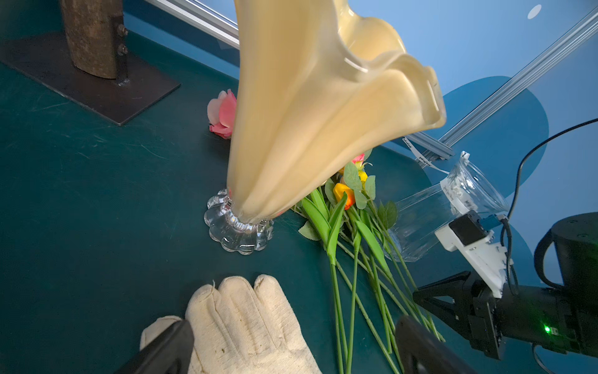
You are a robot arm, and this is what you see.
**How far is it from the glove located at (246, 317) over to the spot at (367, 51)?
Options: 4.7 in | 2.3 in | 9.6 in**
9.6 in

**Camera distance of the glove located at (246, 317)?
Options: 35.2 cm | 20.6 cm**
20.6 cm

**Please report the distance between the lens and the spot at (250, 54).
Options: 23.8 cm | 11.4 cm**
11.4 cm

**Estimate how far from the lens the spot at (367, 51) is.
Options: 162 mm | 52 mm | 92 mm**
162 mm

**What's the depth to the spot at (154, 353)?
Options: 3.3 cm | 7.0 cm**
7.0 cm

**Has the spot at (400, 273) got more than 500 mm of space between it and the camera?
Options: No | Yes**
No

